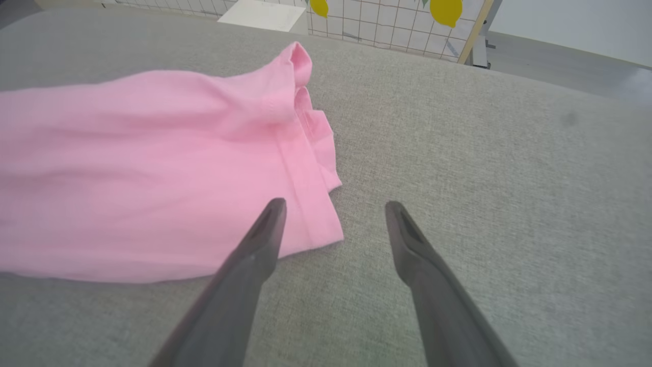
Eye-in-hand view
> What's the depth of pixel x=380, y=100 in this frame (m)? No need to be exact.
0.22 m
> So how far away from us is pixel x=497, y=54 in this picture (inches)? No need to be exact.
31 in
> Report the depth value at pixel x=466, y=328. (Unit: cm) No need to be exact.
6 cm
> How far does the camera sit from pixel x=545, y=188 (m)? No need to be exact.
0.17 m
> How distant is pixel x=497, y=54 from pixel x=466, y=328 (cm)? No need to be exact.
101 cm
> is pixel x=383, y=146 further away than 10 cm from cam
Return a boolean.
true
